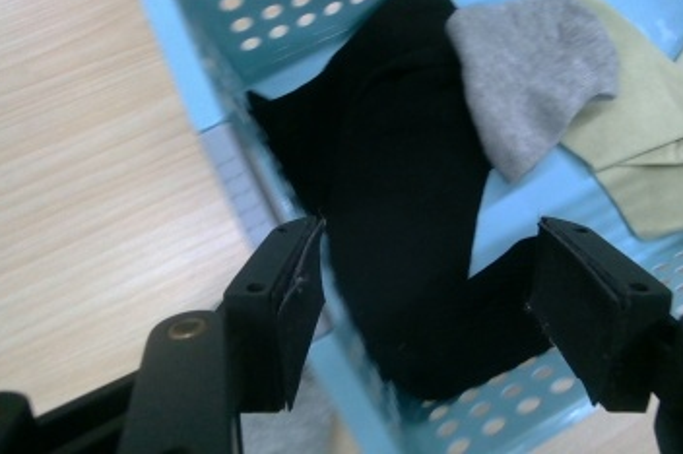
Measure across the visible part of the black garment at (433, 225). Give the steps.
Physical size ~ 17.7 cm
Edge pixels: (346, 46), (503, 369)
Size in the image = sqrt((503 - 346)**2 + (369 - 46)**2) = 359 px
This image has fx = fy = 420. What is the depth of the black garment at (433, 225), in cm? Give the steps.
Distance from the camera = focal length * physical size / size in the image = 420 * 17.7 / 359 = 20.7 cm
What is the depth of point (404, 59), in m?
0.213
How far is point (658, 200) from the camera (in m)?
0.230
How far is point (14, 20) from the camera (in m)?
0.218
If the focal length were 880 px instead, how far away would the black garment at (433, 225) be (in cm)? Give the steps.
Distance from the camera = focal length * physical size / size in the image = 880 * 17.7 / 359 = 43.4 cm
